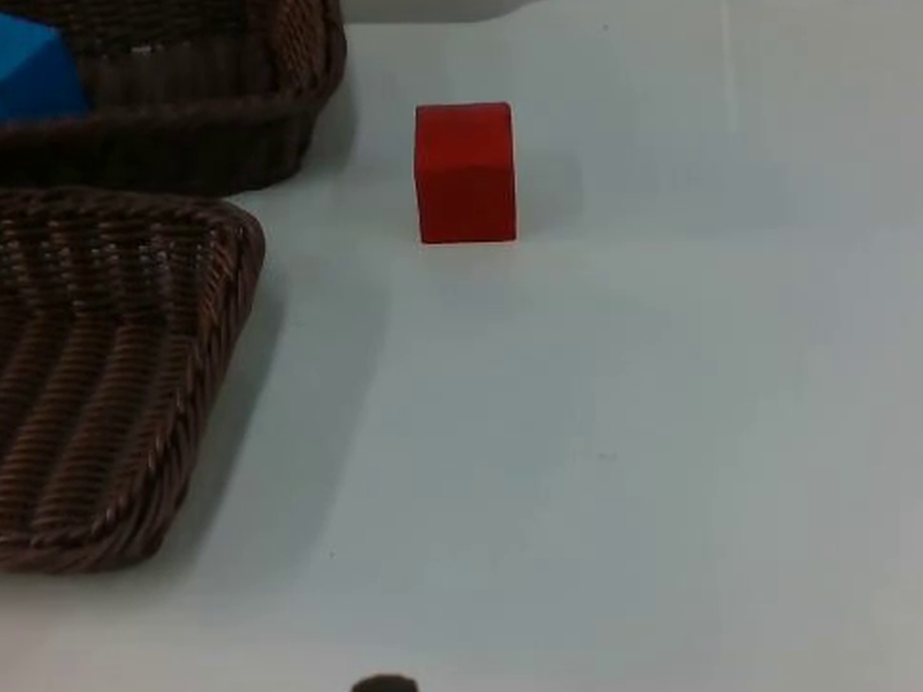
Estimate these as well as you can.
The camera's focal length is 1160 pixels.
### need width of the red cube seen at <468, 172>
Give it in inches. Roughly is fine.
2

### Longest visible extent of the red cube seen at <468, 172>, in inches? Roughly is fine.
3

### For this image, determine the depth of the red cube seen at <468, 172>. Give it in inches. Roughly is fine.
22

